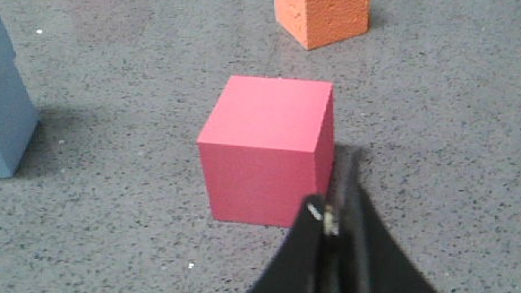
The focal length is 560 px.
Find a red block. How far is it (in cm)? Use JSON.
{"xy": [265, 141], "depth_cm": 28.3}
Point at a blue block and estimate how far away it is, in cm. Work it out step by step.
Position in the image: (1, 129)
Edge pixels: (2, 74), (2, 177)
Apparent size = 177 - 74 = 103 px
Physical size ≈ 6.4 cm
Distance from the camera = focal length * physical size / apparent size = 560 * 6.4 / 103 = 34.8 cm
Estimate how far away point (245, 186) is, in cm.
29.8
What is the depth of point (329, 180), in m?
0.338
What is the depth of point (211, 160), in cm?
29.1
